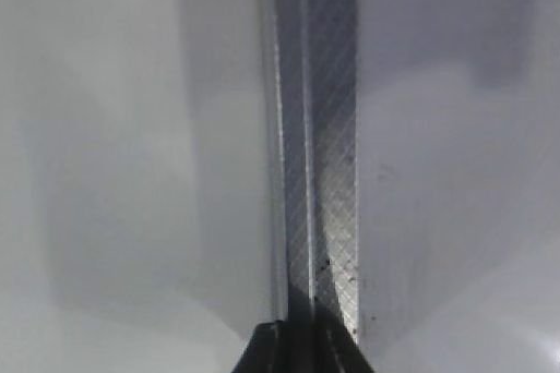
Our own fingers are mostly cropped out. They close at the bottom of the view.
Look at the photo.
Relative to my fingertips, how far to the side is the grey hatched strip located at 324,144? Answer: 0.4 centimetres to the right
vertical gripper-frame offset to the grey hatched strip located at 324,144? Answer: 5.0 centimetres up
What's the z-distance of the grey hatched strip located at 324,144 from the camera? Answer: 10.4 centimetres
